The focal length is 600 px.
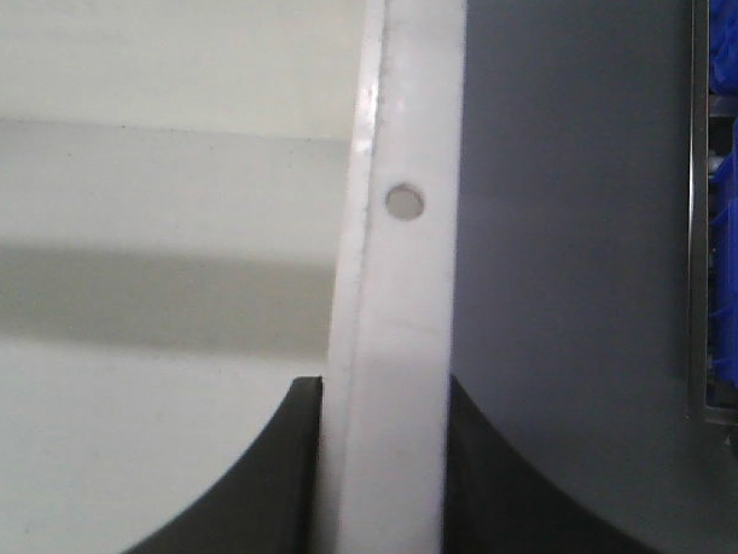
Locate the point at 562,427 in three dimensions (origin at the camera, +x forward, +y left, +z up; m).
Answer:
(0.970, -0.307, -0.239)

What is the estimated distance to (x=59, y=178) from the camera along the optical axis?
1.595 ft

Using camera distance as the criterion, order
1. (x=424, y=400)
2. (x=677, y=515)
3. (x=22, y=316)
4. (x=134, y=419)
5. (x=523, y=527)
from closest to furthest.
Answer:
(x=523, y=527), (x=424, y=400), (x=134, y=419), (x=22, y=316), (x=677, y=515)

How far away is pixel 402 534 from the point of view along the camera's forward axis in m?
0.08

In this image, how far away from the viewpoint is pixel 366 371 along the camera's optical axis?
0.09m

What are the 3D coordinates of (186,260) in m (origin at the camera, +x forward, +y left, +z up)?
(0.407, 0.122, 0.011)

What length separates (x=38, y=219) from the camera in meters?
0.45

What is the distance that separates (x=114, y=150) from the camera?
499 millimetres

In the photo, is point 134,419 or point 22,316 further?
point 22,316

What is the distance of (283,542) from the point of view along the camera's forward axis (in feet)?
0.21

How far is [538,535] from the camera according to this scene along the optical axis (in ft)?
0.22

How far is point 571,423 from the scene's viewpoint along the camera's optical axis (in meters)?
0.97

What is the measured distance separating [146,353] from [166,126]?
0.23 metres

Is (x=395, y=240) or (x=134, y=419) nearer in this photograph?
(x=395, y=240)

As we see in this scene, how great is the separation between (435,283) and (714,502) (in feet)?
3.44

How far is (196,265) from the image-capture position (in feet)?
1.32

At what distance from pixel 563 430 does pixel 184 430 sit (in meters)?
0.80

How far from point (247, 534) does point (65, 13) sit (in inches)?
9.49

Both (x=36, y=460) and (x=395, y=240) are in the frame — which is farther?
(x=36, y=460)

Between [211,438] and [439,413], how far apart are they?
0.698 ft

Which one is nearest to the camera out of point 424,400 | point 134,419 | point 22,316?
point 424,400

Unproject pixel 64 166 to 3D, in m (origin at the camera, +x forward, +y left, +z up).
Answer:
(0.497, 0.248, 0.090)

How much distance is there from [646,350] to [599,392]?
103mm
